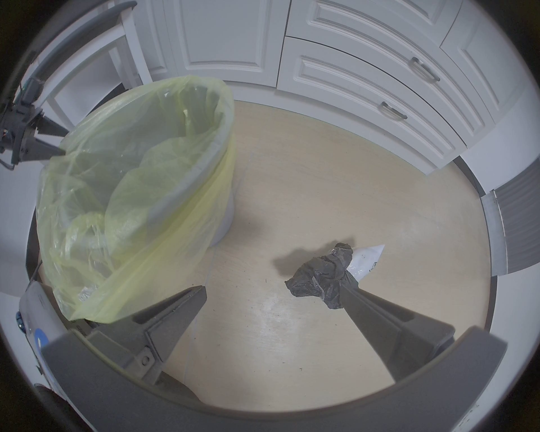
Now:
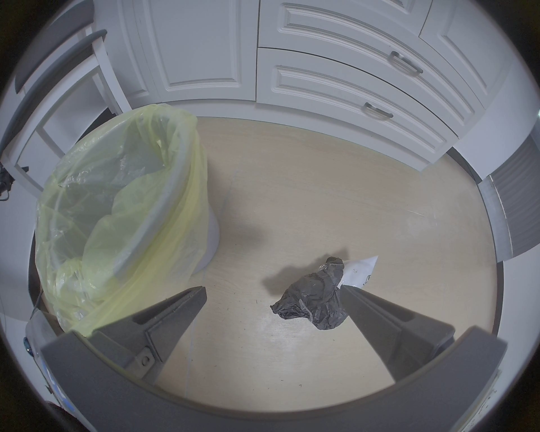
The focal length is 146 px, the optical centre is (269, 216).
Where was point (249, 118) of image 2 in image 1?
[267, 104]
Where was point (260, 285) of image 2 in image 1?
[270, 264]
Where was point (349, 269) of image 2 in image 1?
[358, 254]
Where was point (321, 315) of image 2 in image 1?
[333, 293]
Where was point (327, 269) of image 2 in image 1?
[337, 252]
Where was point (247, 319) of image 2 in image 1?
[255, 297]
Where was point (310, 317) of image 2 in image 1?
[321, 295]
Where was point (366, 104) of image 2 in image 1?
[383, 103]
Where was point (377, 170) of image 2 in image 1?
[387, 168]
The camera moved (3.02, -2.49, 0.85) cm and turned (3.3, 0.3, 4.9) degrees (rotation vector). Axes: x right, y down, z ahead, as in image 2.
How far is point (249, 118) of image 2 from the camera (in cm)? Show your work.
In image 1: (267, 104)
Lens distortion: too large to triangulate
Depth ≈ 49.0 cm
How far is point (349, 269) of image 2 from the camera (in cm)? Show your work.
In image 1: (358, 254)
Lens distortion: too large to triangulate
Depth ≈ 24.6 cm
